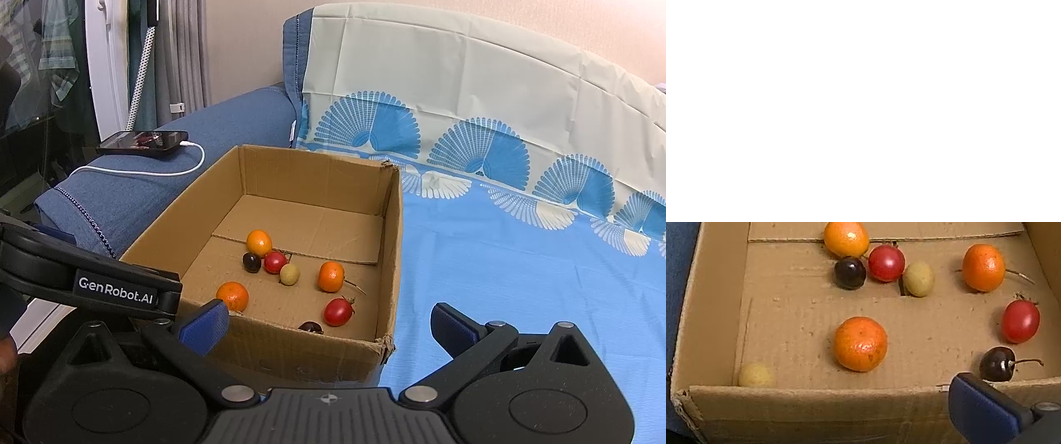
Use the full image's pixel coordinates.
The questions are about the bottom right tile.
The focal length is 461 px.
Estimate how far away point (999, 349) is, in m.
0.305
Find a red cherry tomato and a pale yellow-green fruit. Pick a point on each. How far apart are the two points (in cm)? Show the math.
Red cherry tomato: at (887, 264), depth ≈ 37.5 cm
Pale yellow-green fruit: at (918, 279), depth ≈ 36.2 cm
Gap in the image plane ≈ 2.6 cm
Depth gap = 37.5 - 36.2 = 1.3 cm
Total distance = √(gap in the image plane² + depth gap²) = √(2.6² + 1.3²) = 2.9 cm
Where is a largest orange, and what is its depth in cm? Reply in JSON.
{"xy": [861, 344], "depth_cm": 30.8}
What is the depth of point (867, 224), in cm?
42.9
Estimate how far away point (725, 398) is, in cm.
21.7
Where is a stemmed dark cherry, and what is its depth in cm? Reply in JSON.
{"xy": [999, 364], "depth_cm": 29.9}
